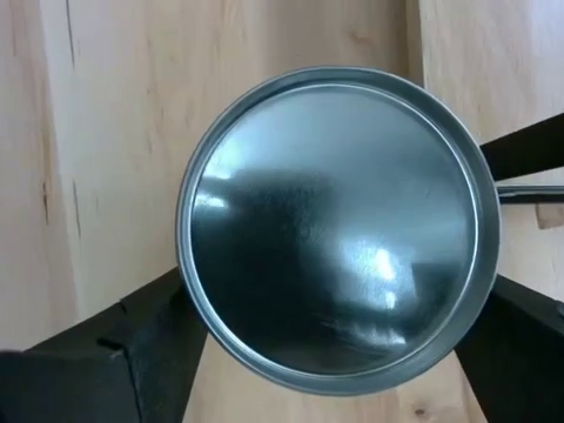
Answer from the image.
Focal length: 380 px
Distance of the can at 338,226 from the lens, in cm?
8.3 centimeters

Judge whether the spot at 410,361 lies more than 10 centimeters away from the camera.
no

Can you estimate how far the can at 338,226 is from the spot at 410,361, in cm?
3.2 centimeters

